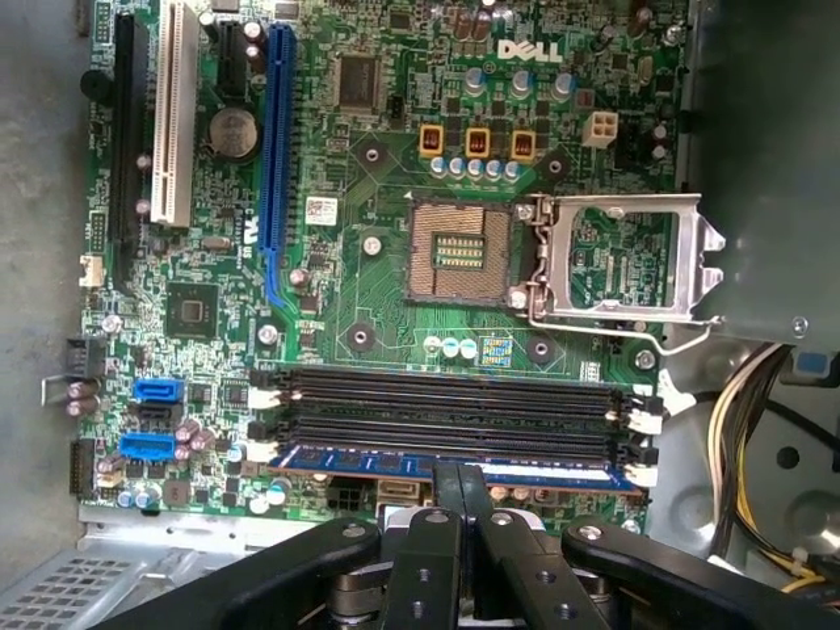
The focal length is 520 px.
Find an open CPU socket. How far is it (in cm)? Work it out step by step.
Position in the image: (460, 250)
Edge pixels: (456, 302), (462, 203)
Size in pixels = √((462 - 456)² + (302 - 203)²) = 99 px
Physical size ≈ 4.0 cm
Distance = focal length × physical size / size in pixels = 520 × 4.0 / 99 = 21.0 cm
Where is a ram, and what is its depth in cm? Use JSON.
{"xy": [404, 463], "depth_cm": 20.0}
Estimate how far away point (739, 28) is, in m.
0.19
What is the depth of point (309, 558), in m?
0.10
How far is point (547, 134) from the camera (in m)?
0.21
